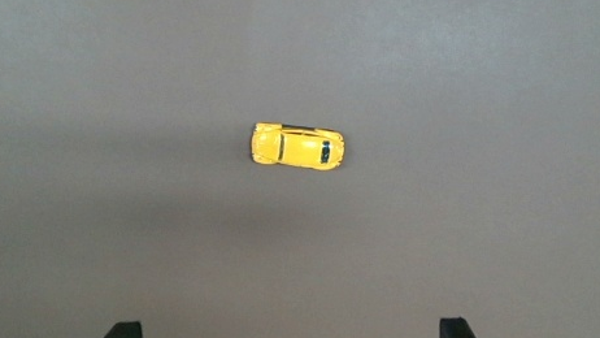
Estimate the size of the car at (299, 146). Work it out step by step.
Real size ~ 10.4 cm
Opposite edges: (251, 141), (344, 151)
Size in the image = sqrt((344 - 251)**2 + (151 - 141)**2) = 94 px
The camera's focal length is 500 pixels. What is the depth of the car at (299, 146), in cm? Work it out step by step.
Depth = focal length * real size / size in the image = 500 * 10.4 / 94 = 55.3 cm
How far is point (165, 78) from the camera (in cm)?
58.8
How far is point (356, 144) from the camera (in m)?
0.591
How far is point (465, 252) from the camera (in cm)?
60.5
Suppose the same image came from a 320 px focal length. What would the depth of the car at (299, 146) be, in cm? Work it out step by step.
Depth = focal length * real size / size in the image = 320 * 10.4 / 94 = 35.4 cm
